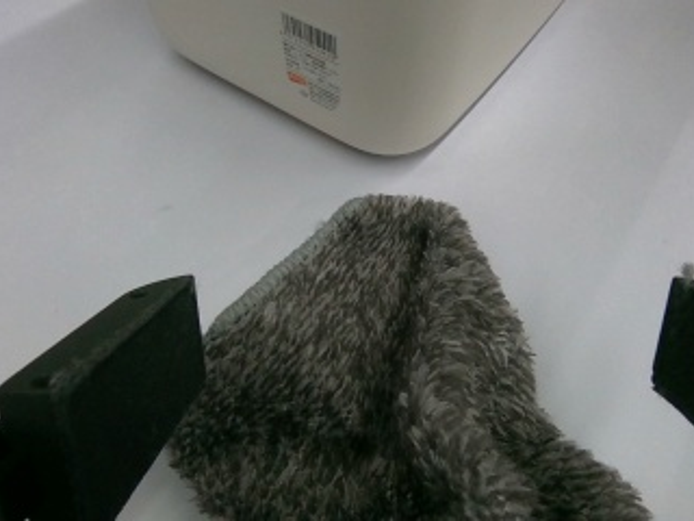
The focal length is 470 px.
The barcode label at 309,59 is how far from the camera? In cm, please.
18.3 centimeters
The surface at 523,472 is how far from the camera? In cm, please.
11.5 centimeters
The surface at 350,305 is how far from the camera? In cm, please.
16.0 centimeters
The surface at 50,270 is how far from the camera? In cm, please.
19.3 centimeters
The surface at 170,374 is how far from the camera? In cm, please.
8.2 centimeters
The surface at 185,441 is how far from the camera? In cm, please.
13.2 centimeters
